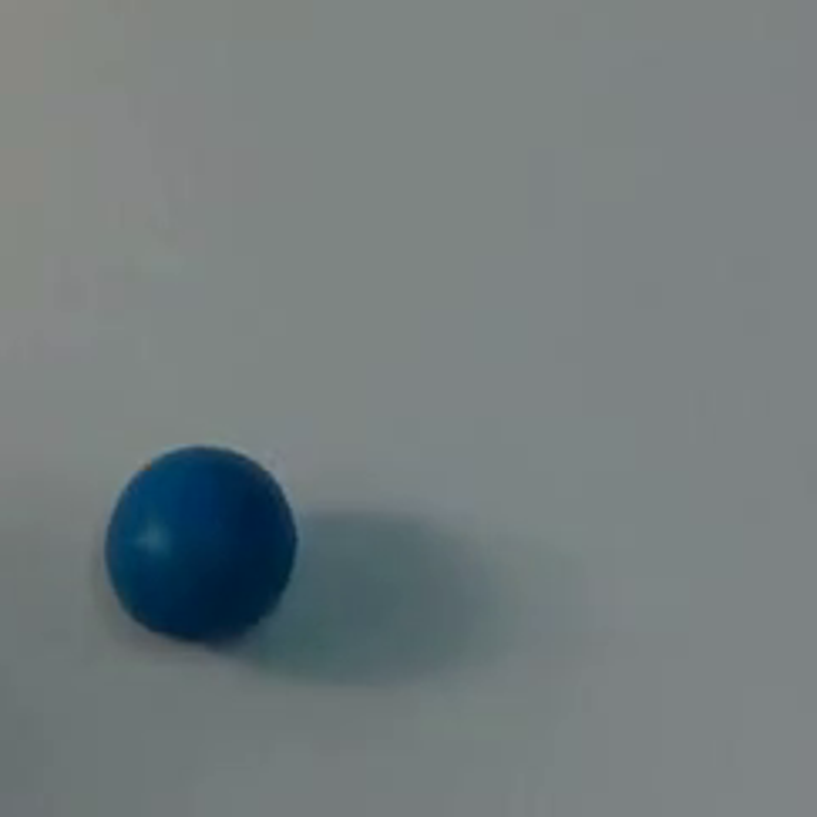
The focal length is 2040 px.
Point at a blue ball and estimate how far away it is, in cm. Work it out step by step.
Position in the image: (203, 539)
Edges: (201, 445), (201, 643)
Size in the image = 643 - 445 = 198 px
Actual size: about 4.4 cm
Distance = focal length * actual size / size in the image = 2040 * 4.4 / 198 = 45.3 cm
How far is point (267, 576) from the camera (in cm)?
44.9
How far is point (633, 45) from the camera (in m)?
0.550
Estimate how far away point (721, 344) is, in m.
0.513
